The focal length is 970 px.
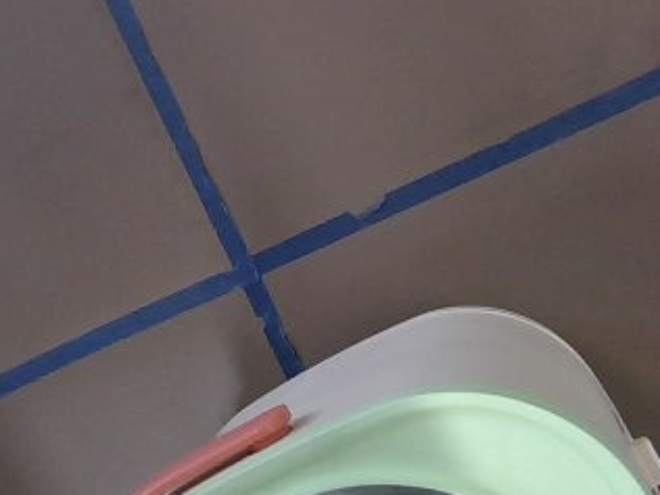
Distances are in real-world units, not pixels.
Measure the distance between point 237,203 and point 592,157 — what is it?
0.501 feet

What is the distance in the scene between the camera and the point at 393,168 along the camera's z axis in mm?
414

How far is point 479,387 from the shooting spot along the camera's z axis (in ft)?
0.88

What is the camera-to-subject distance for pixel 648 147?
0.39 m

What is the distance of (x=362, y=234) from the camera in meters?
0.42

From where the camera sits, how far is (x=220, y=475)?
0.938 feet

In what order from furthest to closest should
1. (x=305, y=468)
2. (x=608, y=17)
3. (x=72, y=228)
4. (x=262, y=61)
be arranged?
(x=72, y=228)
(x=262, y=61)
(x=608, y=17)
(x=305, y=468)

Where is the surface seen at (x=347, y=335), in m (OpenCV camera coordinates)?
(0.008, 0.039, 0.430)

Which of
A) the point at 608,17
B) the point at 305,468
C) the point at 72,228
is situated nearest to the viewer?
the point at 305,468

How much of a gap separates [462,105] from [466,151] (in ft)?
0.06

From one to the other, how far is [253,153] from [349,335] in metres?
0.09

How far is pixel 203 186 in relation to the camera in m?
0.43

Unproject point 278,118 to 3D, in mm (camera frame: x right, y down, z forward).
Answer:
(-22, -55, 419)

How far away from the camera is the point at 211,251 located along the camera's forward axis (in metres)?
0.43

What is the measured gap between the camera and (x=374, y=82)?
1.342 feet

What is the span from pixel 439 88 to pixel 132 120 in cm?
13.5

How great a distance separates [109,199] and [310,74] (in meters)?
0.11

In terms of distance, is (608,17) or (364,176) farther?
(364,176)

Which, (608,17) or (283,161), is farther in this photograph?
(283,161)

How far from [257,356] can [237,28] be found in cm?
14.4

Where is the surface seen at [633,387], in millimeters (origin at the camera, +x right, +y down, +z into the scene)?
(131, 60, 412)

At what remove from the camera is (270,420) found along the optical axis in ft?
0.95

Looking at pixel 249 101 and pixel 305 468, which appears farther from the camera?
pixel 249 101
